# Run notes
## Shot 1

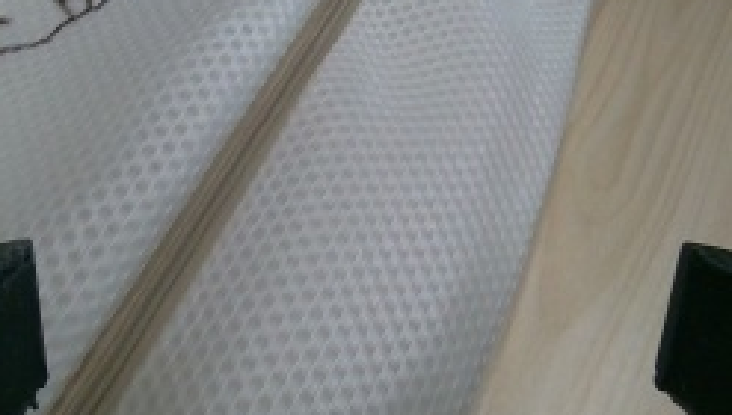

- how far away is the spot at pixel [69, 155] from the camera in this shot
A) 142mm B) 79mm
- A
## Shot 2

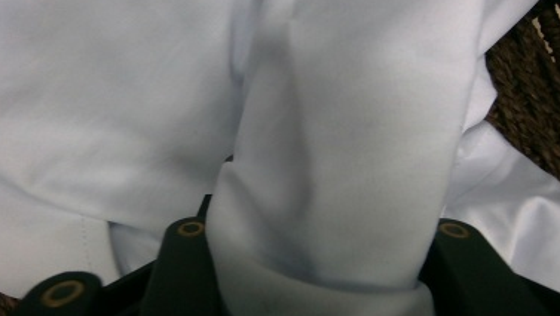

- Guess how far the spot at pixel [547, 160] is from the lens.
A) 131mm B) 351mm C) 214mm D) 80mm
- A
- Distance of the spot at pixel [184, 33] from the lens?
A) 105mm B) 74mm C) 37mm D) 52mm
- A
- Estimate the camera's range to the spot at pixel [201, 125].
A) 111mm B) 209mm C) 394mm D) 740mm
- A
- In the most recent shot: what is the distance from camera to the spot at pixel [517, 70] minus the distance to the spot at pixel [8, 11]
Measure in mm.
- 30mm
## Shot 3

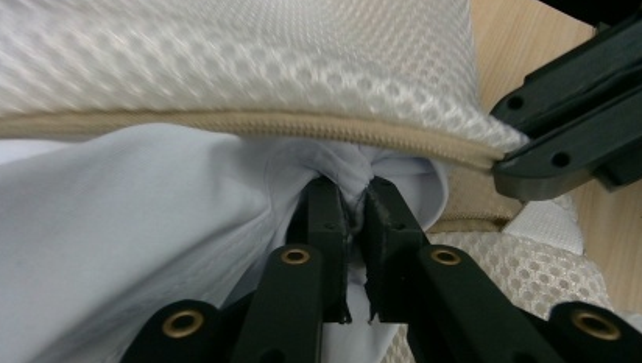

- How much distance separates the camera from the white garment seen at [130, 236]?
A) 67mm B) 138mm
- A
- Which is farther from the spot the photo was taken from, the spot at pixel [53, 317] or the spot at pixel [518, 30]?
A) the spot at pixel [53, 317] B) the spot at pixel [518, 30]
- B
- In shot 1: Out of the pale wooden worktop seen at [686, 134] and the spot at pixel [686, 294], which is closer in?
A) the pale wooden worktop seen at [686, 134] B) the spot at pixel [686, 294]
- B
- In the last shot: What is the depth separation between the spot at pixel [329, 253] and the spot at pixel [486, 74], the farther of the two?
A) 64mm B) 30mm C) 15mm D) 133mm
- D
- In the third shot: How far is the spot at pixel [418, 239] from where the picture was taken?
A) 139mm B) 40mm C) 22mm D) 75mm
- D
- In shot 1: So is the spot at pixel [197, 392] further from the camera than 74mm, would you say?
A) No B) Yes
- B
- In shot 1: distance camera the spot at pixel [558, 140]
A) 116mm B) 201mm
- B
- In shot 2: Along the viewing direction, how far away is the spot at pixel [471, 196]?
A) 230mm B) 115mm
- B
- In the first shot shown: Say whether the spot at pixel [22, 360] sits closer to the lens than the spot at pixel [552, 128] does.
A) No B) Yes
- B
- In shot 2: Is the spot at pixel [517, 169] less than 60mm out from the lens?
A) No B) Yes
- A
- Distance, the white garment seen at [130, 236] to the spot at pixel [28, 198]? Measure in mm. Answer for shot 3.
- 18mm
